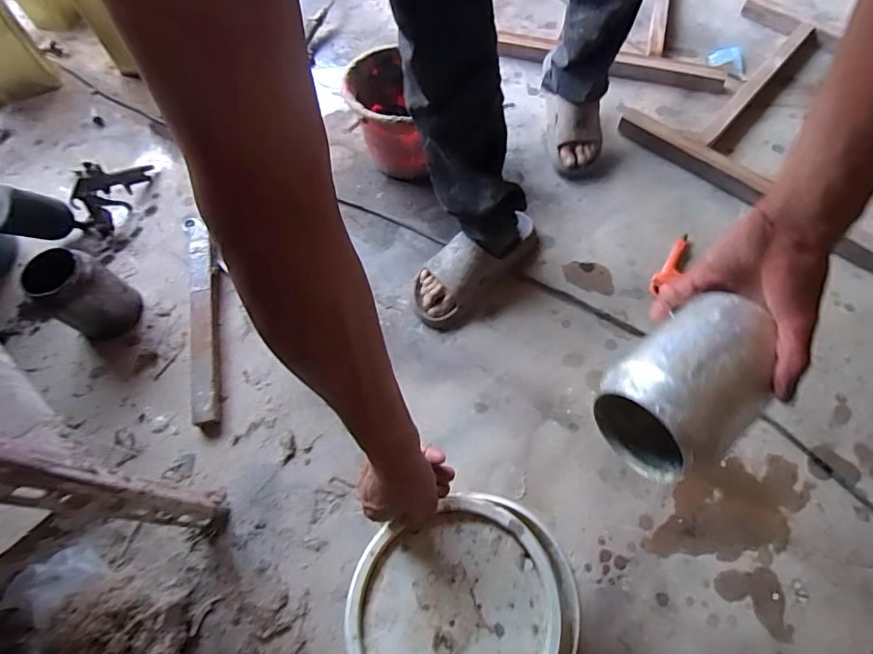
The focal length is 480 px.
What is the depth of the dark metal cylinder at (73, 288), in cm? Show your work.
Endpoints: (28, 261), (136, 325)
Actual size: about 19.7 cm
Apparent size = sqrt((136 - 28)^2 + (325 - 261)^2) = 126 px
Distance from the camera = focal length * actual size / apparent size = 480 * 19.7 / 126 = 75.0 cm
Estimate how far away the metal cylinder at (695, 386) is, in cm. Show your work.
Endpoints: (616, 453), (768, 313)
Actual size: about 16.7 cm
Apparent size = sqrt((768 - 616)^2 + (453 - 313)^2) = 207 px
Distance from the camera = focal length * actual size / apparent size = 480 * 16.7 / 207 = 38.7 cm
